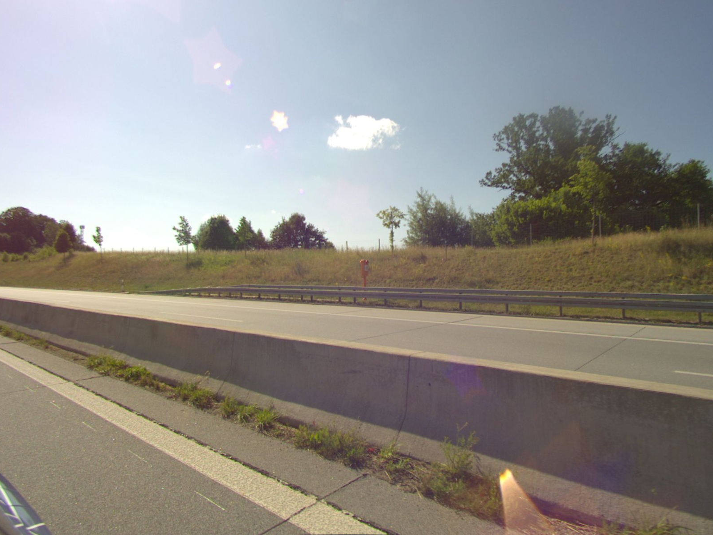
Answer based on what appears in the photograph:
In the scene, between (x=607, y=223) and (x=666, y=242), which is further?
(x=607, y=223)

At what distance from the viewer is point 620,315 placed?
15.1 metres

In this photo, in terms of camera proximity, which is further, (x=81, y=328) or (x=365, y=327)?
(x=365, y=327)

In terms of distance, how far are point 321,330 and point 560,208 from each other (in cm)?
3739

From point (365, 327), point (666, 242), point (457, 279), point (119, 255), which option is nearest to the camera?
point (365, 327)

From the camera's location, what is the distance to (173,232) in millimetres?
47918

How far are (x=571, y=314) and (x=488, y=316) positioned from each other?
284cm

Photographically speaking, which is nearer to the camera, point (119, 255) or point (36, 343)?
point (36, 343)

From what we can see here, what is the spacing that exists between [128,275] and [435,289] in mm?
42218

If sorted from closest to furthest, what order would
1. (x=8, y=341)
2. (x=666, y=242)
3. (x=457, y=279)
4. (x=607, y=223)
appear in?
(x=8, y=341) < (x=666, y=242) < (x=457, y=279) < (x=607, y=223)

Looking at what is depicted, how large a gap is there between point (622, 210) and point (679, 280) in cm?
3772

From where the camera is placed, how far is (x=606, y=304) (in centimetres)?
1497

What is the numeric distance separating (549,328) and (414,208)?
47.0 meters

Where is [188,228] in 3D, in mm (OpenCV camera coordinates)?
(-18649, -4188, 49158)

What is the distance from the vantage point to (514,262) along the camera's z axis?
22.6m

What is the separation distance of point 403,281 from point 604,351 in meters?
16.7

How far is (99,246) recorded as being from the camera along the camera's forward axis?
69.5 metres

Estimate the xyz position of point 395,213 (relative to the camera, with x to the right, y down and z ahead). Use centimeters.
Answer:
(262, -353, 3017)

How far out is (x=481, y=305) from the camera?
19910 millimetres

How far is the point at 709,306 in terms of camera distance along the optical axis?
43.2ft

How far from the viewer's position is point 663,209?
5621 cm

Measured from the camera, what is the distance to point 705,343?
974 cm

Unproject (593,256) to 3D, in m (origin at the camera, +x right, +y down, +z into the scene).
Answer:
(10.68, -0.50, 20.16)
